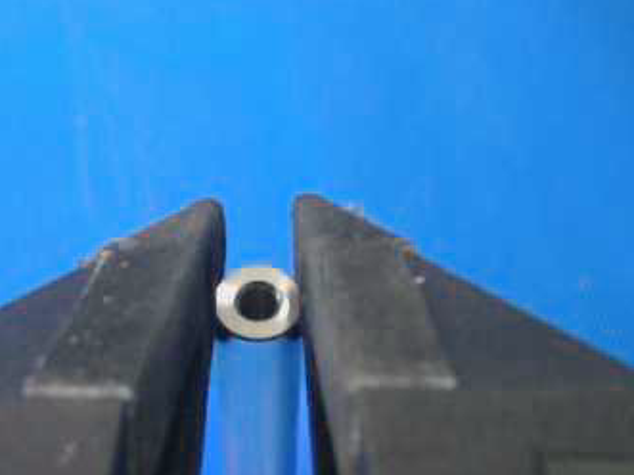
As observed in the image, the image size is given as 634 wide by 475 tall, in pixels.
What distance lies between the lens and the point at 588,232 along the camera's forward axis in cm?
29.3

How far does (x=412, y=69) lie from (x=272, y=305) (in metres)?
0.173

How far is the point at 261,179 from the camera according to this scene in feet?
0.965

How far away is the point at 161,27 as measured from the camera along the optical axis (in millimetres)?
320

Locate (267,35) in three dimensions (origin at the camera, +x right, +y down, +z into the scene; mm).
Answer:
(-13, -52, 321)

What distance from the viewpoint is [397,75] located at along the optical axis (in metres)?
0.316

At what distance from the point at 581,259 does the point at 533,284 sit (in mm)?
14

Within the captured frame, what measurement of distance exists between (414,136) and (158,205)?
2.59 inches

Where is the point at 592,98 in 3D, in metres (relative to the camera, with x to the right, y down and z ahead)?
(0.070, -0.035, 0.318)

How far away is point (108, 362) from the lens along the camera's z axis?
9.2 centimetres

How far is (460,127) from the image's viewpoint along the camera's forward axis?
12.15 inches

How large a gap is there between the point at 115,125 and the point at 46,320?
20.2 centimetres

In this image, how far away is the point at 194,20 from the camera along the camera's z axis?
32.2 centimetres

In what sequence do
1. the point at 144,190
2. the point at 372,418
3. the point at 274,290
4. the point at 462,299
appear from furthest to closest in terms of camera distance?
the point at 144,190
the point at 274,290
the point at 462,299
the point at 372,418

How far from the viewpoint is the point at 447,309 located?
0.349 ft

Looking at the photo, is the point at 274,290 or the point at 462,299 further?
the point at 274,290

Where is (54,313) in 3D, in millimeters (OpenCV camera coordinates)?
(-22, 6, 105)

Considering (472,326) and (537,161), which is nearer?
(472,326)

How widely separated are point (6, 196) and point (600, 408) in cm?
22.1

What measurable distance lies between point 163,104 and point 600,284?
112mm

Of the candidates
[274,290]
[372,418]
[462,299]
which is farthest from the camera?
[274,290]

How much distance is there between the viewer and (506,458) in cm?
8.0

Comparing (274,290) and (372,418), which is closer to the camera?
(372,418)
